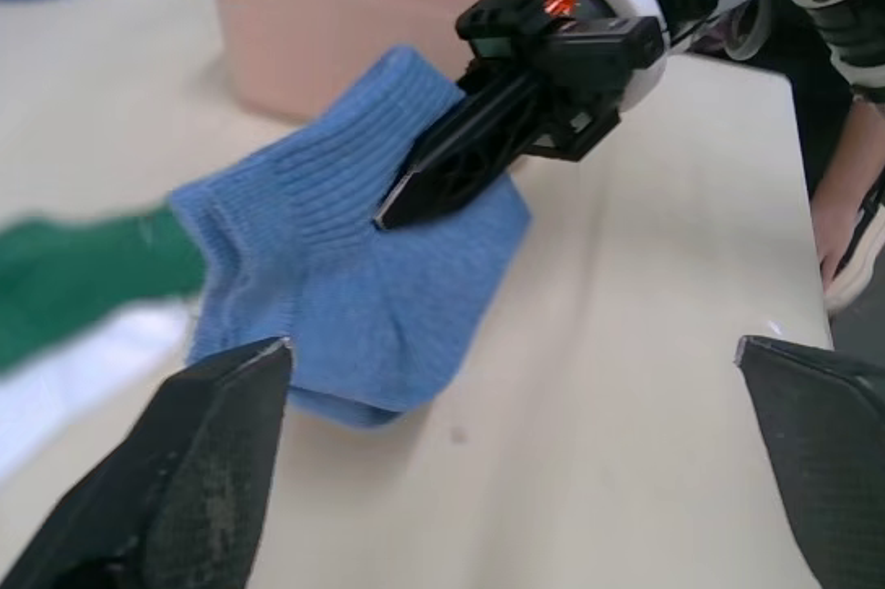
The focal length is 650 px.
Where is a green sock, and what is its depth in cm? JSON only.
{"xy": [38, 282], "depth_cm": 27.9}
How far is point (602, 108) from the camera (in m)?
0.23
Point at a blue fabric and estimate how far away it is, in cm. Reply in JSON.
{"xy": [381, 309], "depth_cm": 20.3}
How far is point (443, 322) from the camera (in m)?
0.21
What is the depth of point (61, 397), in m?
0.25
